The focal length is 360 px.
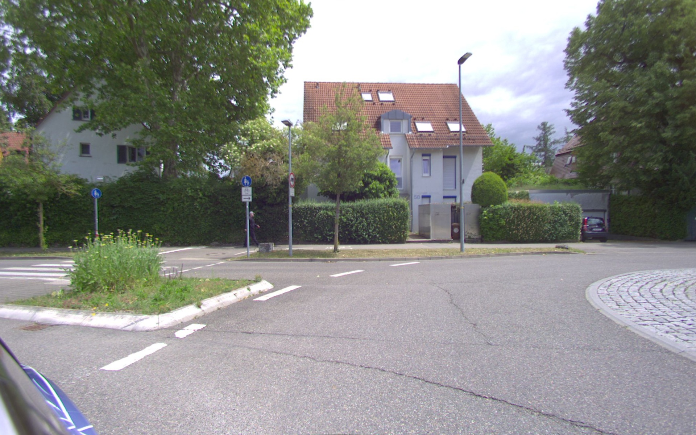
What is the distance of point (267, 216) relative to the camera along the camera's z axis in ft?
61.4

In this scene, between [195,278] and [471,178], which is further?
[471,178]

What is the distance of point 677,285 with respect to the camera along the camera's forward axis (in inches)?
299

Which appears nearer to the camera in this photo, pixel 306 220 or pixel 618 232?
pixel 306 220

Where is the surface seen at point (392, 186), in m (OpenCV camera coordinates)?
(2.91, -1.72, 21.21)

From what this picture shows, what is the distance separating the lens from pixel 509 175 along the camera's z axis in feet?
128

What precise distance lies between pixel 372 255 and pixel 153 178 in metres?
12.3

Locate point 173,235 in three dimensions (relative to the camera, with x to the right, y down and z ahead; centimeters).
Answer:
(-861, 94, 1844)

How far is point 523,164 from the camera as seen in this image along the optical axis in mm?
40893

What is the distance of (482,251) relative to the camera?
54.1 ft

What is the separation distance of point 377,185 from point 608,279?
12.7 m

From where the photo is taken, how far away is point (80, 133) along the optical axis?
22557 millimetres

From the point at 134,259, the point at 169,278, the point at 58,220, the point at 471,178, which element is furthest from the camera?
the point at 471,178

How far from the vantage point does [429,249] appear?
17.3 metres

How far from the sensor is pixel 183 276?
29.8 feet

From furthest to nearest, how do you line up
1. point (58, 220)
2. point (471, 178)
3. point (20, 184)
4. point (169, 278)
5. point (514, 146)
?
point (514, 146)
point (471, 178)
point (58, 220)
point (20, 184)
point (169, 278)

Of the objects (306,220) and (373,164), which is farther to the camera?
(306,220)

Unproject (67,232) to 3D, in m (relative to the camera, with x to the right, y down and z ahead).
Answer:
(-13.71, 0.80, 18.04)

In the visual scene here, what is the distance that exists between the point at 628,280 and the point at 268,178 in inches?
546

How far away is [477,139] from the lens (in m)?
24.6

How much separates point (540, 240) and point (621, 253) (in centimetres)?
407

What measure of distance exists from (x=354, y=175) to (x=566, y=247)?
10.7m

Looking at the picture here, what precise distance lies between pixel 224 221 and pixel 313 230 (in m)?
4.59
